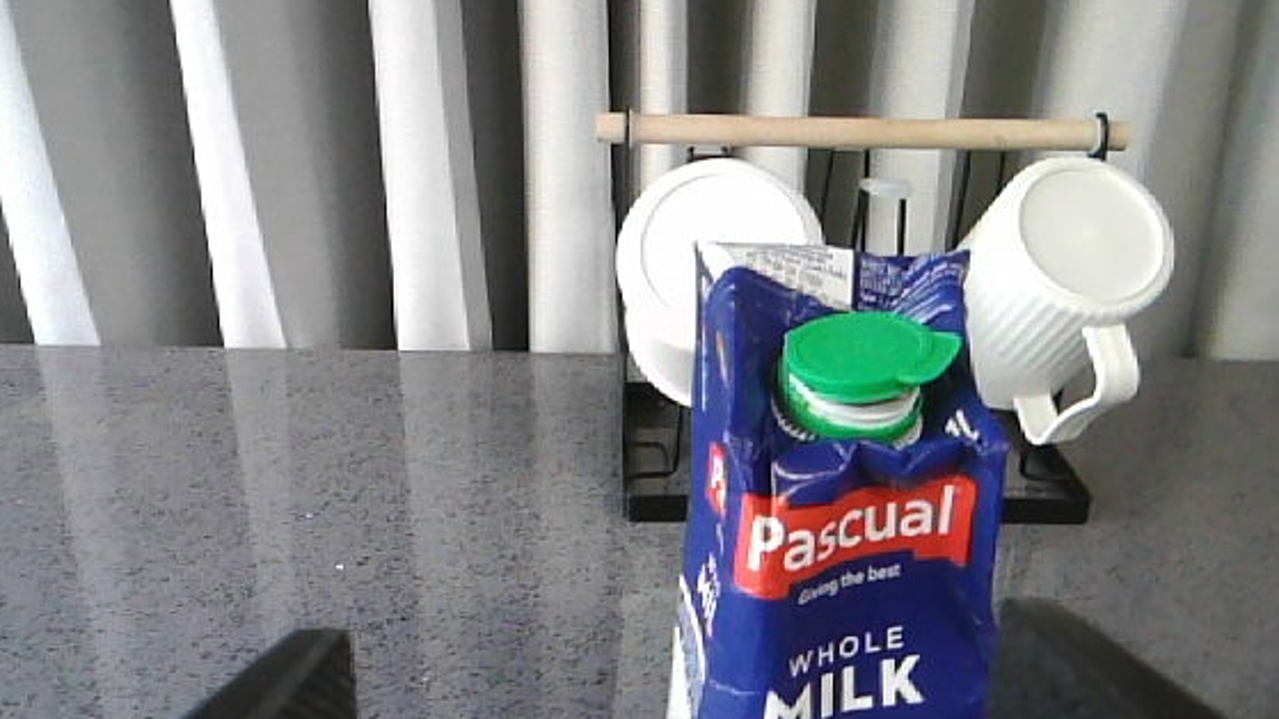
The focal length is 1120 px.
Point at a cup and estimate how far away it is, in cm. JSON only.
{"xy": [1071, 248], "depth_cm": 45.9}
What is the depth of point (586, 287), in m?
0.69
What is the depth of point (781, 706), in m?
0.23
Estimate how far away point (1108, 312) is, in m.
0.45
